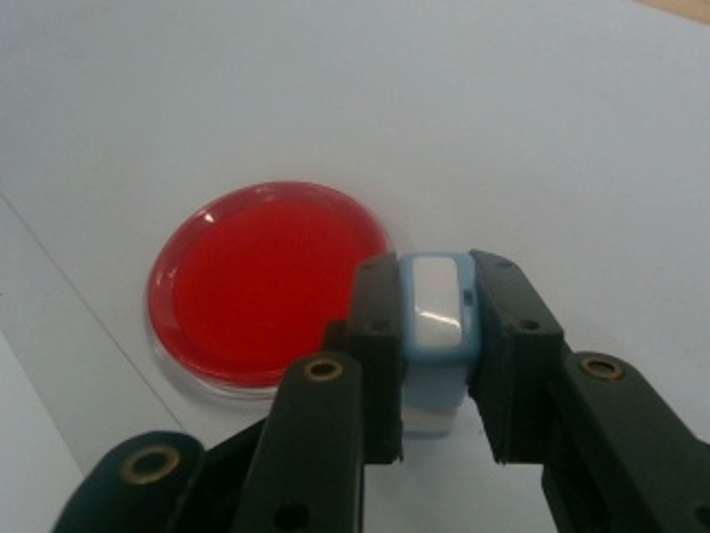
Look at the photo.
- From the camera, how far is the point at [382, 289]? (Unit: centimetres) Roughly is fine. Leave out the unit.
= 9
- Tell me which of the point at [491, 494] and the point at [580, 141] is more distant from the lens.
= point at [580, 141]
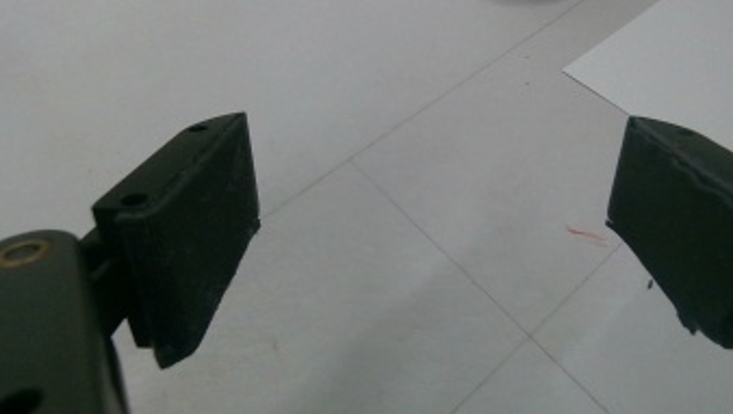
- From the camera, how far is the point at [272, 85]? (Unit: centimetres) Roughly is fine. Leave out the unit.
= 21
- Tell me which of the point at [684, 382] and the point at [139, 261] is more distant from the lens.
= point at [684, 382]
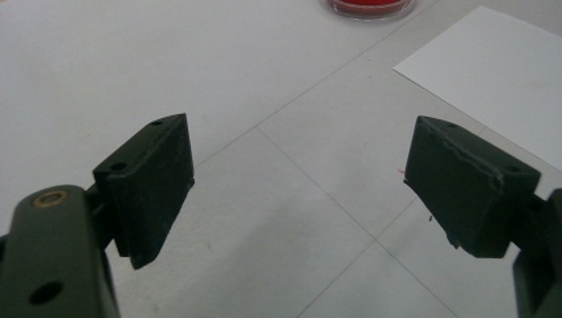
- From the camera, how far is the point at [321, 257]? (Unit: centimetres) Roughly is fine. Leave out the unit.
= 13
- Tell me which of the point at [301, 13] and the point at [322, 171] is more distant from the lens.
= point at [301, 13]
